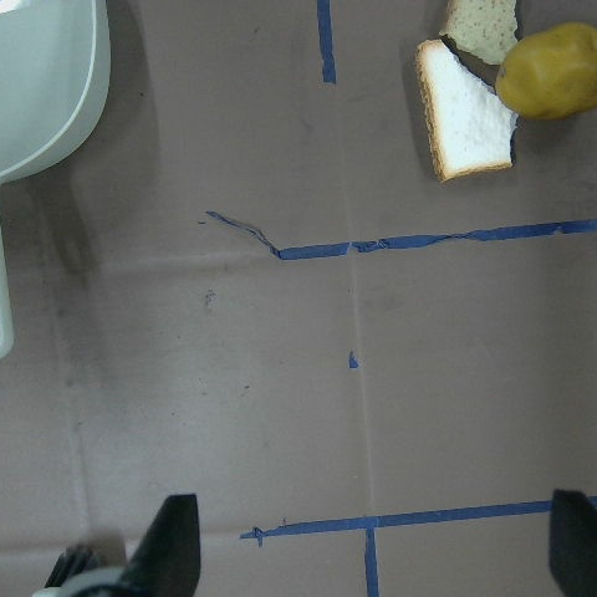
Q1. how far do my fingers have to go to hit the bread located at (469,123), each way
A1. right 9.7 centimeters, then up 16.2 centimeters, then forward 31.6 centimeters

